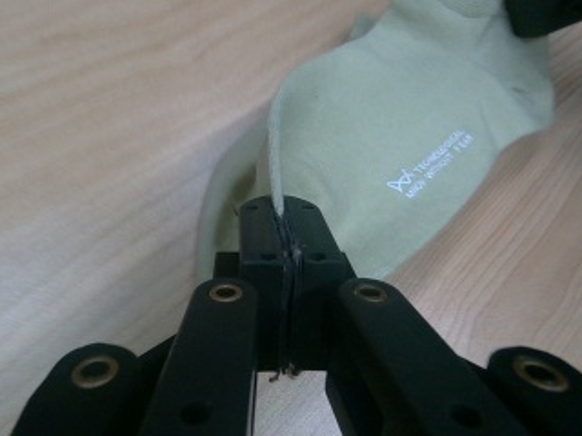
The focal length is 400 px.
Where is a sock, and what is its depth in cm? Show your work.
Position in the image: (399, 137)
Endpoints: (291, 76), (440, 227)
Apparent span = sqrt((440 - 291)^2 + (227 - 76)^2) = 212 px
True span ≈ 7.6 cm
Depth = focal length * true span / apparent span = 400 * 7.6 / 212 = 14.3 cm
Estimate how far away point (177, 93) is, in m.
0.182
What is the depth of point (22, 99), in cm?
16.9
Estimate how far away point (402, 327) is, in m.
0.064
